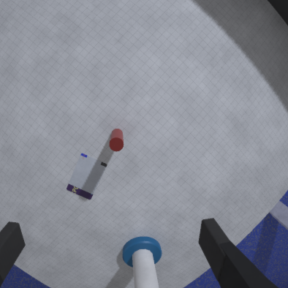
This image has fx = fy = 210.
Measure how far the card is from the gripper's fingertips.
The distance separating the card from the fingertips is 30.8 cm.

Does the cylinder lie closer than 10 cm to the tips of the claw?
No

